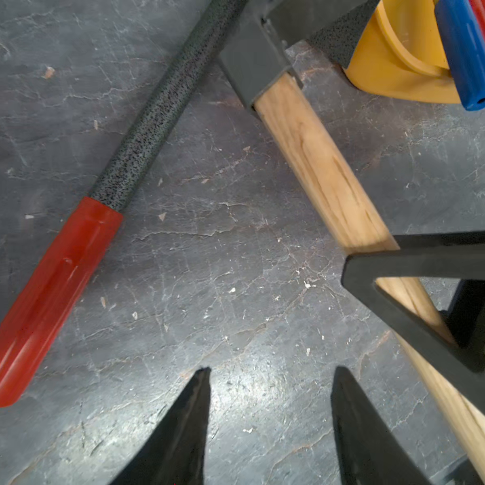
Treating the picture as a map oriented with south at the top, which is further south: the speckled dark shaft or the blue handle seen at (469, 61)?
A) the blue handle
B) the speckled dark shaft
A

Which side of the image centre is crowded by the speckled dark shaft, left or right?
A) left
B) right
A

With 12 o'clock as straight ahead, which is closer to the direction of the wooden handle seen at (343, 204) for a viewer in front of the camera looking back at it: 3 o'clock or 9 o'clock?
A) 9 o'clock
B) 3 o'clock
A

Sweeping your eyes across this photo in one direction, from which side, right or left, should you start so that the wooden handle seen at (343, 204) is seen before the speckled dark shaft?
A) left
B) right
B

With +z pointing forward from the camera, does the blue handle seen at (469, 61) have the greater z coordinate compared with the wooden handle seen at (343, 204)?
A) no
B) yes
B

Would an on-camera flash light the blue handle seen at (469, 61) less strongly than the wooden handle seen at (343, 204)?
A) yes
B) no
A

